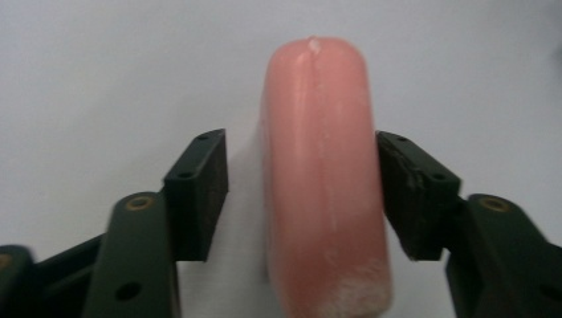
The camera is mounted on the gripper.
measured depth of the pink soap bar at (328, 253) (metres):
0.069
